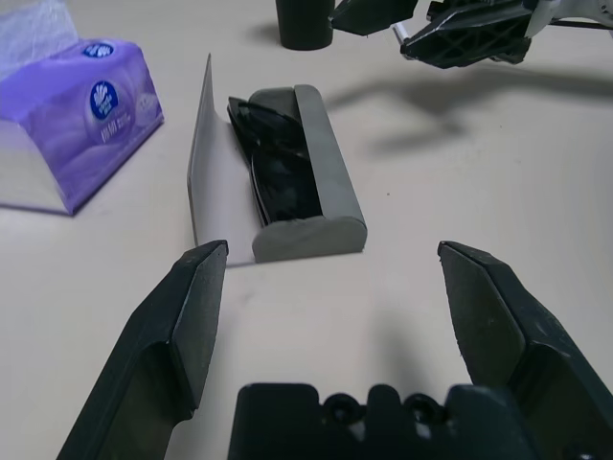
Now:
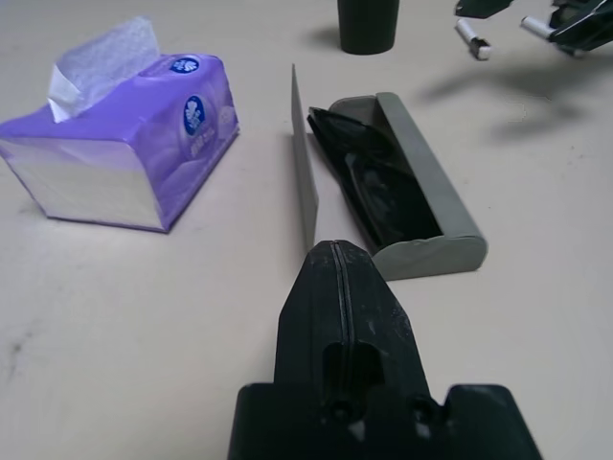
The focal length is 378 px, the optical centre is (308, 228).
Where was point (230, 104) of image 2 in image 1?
[151, 92]
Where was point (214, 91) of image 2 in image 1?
[129, 77]
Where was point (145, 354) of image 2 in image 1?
[26, 330]
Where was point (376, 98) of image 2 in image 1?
[294, 90]
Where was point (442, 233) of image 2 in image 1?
[321, 214]
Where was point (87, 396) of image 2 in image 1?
out of view
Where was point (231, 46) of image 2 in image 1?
[175, 38]
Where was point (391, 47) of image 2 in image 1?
[328, 44]
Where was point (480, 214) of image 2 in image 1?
[376, 200]
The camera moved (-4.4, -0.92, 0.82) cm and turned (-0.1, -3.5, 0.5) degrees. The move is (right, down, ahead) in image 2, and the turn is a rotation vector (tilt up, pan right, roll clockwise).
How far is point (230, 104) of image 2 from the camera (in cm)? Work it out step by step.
Same point in image 1: (151, 92)
Lens distortion: small
With the camera's turn undone = (151, 92) rotated by (0.1, 3.5, -0.5) degrees = (176, 96)
Parallax in x = 176 - 230 = -54 px
Pixels from centre = 176 - 308 = -132 px
Depth = (focal length * move right - pixels from centre * move ahead) / parallax = (378 * (-4.4) - (-132) * 0.82) / (-54) = (-1663.2 - (-108.24)) / (-54) = -1554.96 / (-54) = 28.8 cm
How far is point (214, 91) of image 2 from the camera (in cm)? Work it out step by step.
Same point in image 1: (129, 77)
Lens distortion: small
With the camera's turn undone = (129, 77) rotated by (0.1, 3.5, -0.5) degrees = (155, 82)
Parallax in x = 155 - 214 = -59 px
Pixels from centre = 155 - 308 = -153 px
Depth = (focal length * move right - pixels from centre * move ahead) / parallax = (378 * (-4.4) - (-153) * 0.82) / (-59) = (-1663.2 - (-125.46)) / (-59) = -1537.74 / (-59) = 26.1 cm
